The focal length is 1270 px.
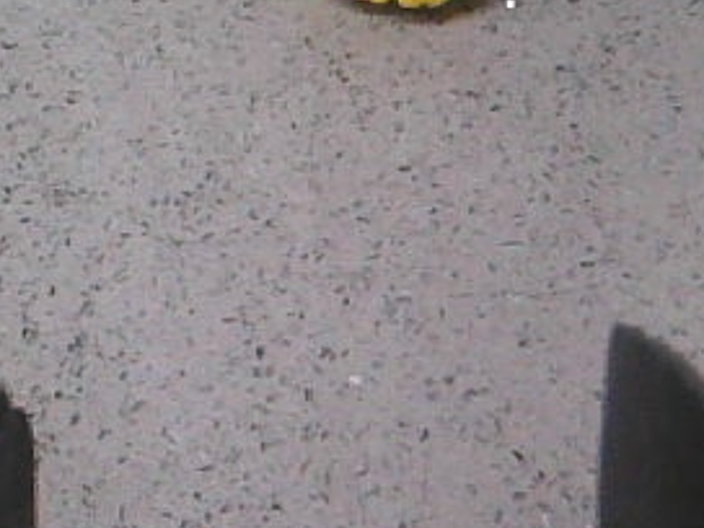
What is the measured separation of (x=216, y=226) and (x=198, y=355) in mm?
34

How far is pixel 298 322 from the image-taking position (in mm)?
298

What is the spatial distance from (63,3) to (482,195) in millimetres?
125

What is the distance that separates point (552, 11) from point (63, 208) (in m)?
0.141

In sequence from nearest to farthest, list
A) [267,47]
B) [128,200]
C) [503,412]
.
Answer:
[503,412] → [128,200] → [267,47]

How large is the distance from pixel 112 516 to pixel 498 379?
8.9 cm

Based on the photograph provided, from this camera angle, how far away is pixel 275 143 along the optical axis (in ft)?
1.050

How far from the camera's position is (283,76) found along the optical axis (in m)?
0.330

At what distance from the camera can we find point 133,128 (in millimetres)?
321

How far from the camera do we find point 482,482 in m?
0.282

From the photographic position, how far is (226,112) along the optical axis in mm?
324

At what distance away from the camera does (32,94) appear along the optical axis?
12.78 inches

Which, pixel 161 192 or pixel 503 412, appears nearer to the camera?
pixel 503 412

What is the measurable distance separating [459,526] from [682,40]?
0.477 feet

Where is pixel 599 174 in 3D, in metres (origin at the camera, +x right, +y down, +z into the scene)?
(0.061, -0.022, 0.319)

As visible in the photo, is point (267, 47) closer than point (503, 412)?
No

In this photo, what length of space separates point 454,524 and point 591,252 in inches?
2.93

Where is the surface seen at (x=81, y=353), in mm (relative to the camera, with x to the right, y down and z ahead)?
(-62, 20, 292)

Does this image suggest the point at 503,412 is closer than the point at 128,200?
Yes

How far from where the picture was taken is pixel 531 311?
0.986 feet

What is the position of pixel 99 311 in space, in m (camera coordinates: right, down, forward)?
(-0.059, 0.011, 0.297)

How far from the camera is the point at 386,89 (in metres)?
0.329

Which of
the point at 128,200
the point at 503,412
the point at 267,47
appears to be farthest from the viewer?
the point at 267,47
